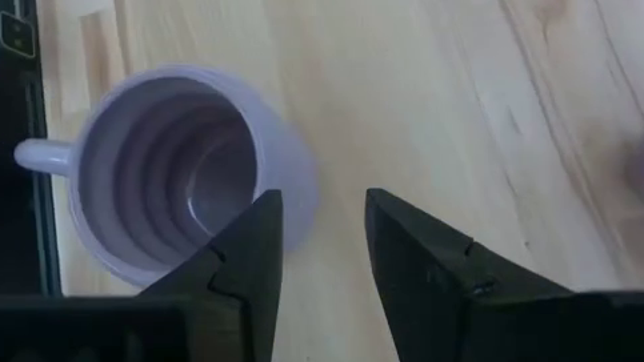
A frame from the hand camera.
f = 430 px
| remaining TCP advance to the handle (metres) | 0.063 |
| the handle left/right of gripper | left |
